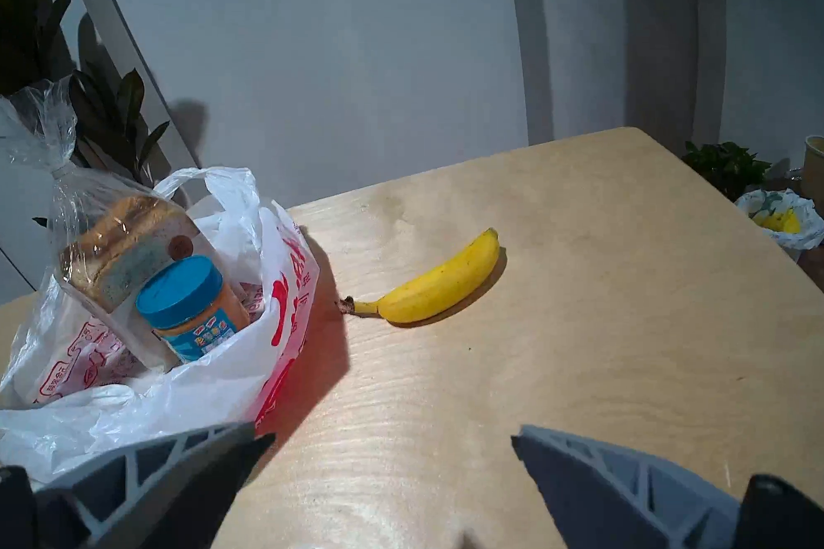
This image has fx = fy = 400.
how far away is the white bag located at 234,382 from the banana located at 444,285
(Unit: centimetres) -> 17.6 centimetres.
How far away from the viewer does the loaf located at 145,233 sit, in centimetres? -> 33.8 centimetres.
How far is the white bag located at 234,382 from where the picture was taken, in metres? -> 0.264 metres.
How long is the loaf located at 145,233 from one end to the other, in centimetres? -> 11.4 centimetres.
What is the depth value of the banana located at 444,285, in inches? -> 12.9 inches.
